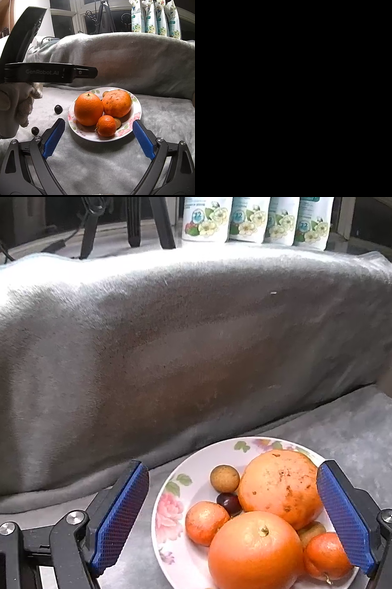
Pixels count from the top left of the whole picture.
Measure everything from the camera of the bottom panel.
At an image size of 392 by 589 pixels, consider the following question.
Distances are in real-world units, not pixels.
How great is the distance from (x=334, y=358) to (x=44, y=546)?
1.058ft

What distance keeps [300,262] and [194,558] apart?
0.267 metres

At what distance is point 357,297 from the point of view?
237 mm

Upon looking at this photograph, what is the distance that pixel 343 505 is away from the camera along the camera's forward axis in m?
0.080

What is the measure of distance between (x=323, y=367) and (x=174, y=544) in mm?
247

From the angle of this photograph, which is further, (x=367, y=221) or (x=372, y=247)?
(x=372, y=247)

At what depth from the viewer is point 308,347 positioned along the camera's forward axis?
0.254 metres

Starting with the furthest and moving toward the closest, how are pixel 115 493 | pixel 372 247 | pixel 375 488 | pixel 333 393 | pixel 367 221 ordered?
pixel 372 247 > pixel 367 221 > pixel 333 393 > pixel 375 488 > pixel 115 493

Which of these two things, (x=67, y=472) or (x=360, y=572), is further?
(x=67, y=472)

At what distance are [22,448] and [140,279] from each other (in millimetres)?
177

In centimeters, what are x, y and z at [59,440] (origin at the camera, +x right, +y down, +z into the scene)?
(-11.7, 3.9, 19.9)

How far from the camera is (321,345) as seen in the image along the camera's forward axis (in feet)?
0.854

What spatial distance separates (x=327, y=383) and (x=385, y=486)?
0.495ft

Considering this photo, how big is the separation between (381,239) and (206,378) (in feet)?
5.498

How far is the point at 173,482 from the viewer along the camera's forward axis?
0.720 ft

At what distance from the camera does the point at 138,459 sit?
259mm

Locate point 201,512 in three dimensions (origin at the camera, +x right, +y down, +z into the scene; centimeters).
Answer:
(0.2, 9.2, 18.7)

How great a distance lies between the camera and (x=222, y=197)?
28.0 centimetres

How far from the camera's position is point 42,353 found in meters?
0.158

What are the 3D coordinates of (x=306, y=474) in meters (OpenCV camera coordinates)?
(0.084, 0.063, 0.182)

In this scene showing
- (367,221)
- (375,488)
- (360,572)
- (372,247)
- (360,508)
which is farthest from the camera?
(372,247)

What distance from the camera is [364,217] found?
96.5 centimetres

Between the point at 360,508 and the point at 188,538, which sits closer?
the point at 360,508
